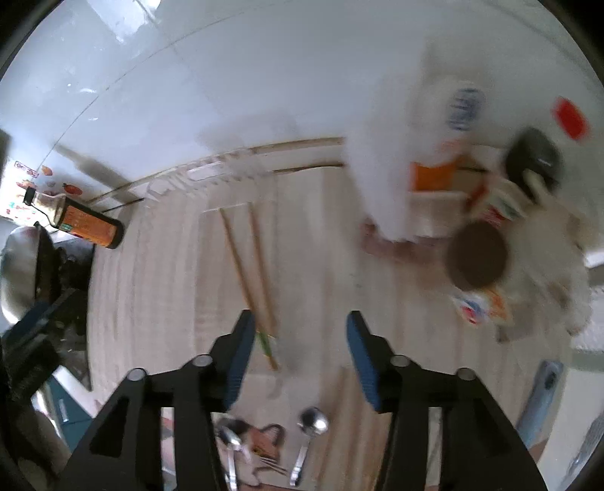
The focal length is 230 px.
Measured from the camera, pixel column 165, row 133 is 242 millimeters away.
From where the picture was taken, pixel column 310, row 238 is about 287 millimeters away.
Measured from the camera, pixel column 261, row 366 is 256 millimeters away.
